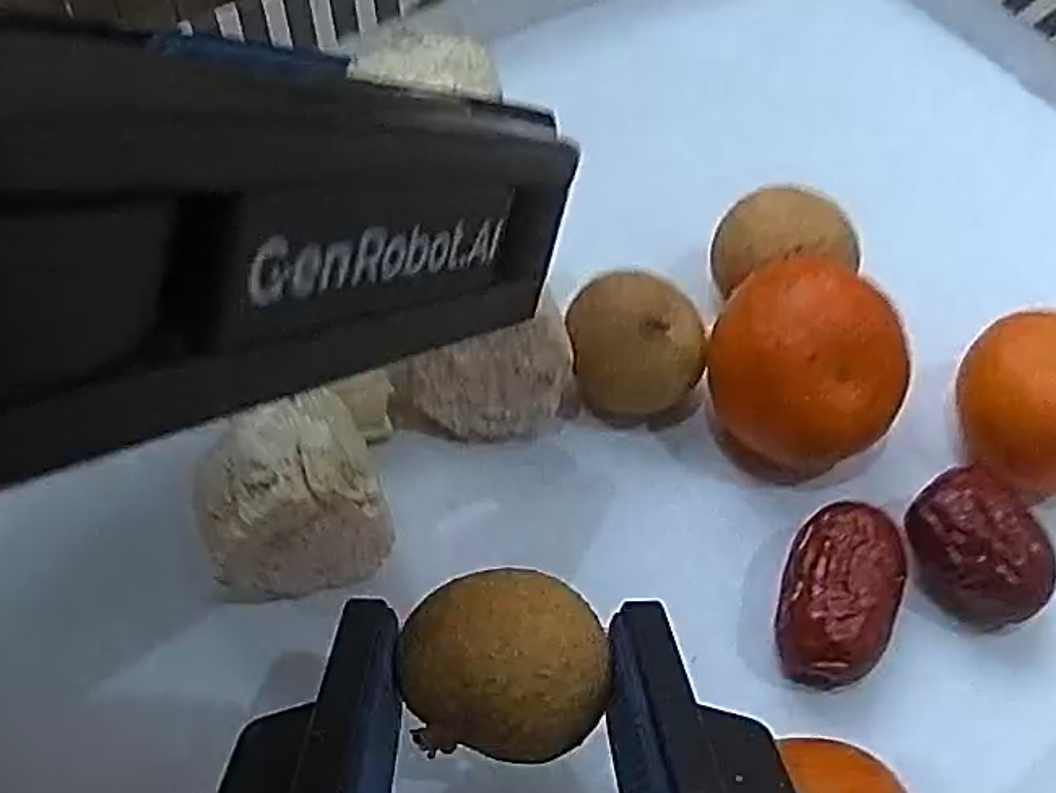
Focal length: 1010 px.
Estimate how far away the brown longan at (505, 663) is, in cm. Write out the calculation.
True size ≈ 2.2 cm
Edge pixels: (505, 569), (505, 762)
Size in the image = 762 - 569 = 193 px
Depth = focal length * true size / size in the image = 1010 * 2.2 / 193 = 11.5 cm
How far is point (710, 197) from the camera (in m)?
0.206
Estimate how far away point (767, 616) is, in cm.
14.9
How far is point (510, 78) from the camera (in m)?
0.236
